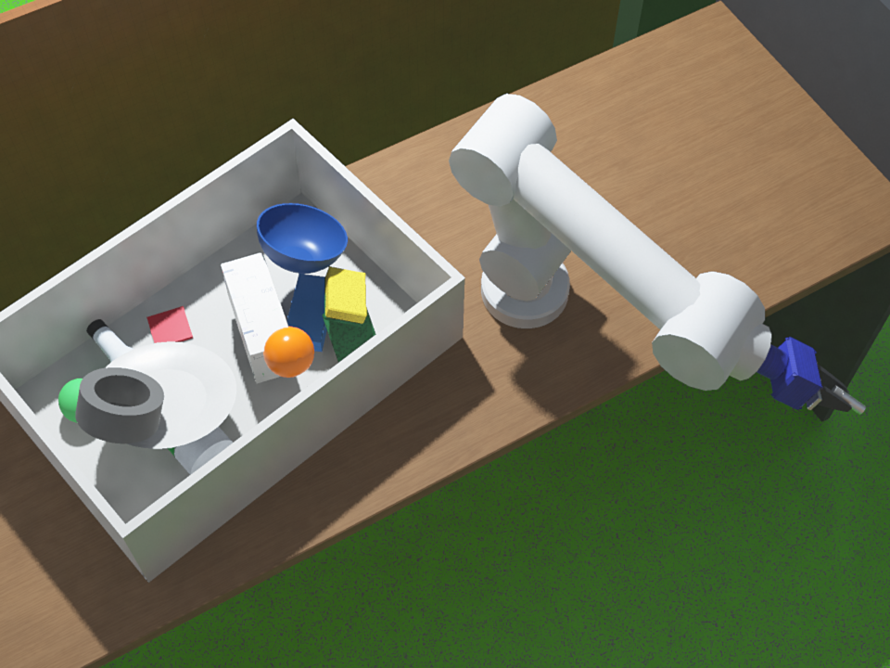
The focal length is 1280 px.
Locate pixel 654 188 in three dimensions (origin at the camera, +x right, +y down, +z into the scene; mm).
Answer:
(352, -245, 2152)

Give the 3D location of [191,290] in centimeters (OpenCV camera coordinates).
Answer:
(-40.5, -6.9, 204.2)

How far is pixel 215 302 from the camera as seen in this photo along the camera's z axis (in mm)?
2030

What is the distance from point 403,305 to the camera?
2029 mm

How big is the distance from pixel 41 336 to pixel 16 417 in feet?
0.411

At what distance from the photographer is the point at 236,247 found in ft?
6.840

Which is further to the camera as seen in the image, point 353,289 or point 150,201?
point 150,201

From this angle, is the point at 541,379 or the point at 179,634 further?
the point at 179,634

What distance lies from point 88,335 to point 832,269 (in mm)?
1192

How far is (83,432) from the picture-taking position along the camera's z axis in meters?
1.913

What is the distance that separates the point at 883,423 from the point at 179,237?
1578 millimetres

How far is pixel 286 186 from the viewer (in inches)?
82.56

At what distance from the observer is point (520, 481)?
265.5cm

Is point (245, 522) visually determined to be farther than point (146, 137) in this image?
No

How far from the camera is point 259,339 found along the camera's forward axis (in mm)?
1850

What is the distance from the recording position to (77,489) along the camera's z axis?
5.838 feet

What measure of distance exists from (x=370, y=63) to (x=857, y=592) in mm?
1418
